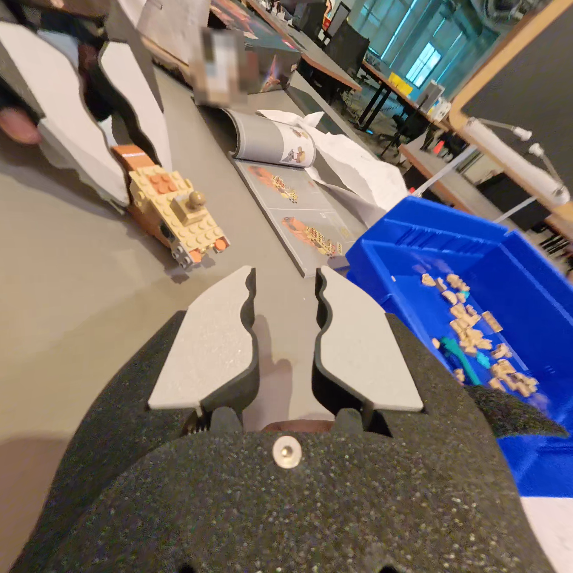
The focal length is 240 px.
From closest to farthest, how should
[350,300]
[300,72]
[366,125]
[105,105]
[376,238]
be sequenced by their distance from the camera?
[350,300] < [105,105] < [376,238] < [300,72] < [366,125]

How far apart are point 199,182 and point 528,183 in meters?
0.506

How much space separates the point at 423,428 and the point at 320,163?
43.7 centimetres

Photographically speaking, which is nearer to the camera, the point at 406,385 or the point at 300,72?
the point at 406,385

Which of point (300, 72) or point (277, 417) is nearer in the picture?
point (277, 417)

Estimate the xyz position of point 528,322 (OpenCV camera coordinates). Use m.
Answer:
(0.337, 0.050, 0.336)

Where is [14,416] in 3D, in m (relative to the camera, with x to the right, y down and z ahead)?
(-0.120, 0.057, 0.106)

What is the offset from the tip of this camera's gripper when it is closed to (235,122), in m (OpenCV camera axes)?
(-0.058, -0.180, 0.134)

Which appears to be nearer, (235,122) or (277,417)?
(277,417)

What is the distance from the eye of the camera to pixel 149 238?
0.617ft

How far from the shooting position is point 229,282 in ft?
0.362

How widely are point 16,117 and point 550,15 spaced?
0.708 meters

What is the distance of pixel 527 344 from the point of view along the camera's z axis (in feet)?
1.103

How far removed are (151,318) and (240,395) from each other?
11.3cm

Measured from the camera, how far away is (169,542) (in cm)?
3.9

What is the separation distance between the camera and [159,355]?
7.5 cm

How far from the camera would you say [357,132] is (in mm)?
4182

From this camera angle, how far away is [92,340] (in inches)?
5.30

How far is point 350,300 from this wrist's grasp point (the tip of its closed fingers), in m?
0.053

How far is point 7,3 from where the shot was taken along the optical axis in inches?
4.84

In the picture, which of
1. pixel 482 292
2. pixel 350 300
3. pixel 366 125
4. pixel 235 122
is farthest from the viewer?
pixel 366 125

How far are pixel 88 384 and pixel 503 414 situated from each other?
0.230 meters

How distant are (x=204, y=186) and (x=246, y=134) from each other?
89 millimetres

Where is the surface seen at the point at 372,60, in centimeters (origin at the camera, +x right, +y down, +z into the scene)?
(145.7, -385.7, 409.6)

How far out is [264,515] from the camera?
4.1cm

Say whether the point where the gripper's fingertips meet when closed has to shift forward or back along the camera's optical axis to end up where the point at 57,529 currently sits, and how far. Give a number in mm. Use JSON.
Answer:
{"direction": "back", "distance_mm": 102}

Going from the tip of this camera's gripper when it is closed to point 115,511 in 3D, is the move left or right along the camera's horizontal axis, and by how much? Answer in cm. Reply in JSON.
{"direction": "left", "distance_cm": 3.0}
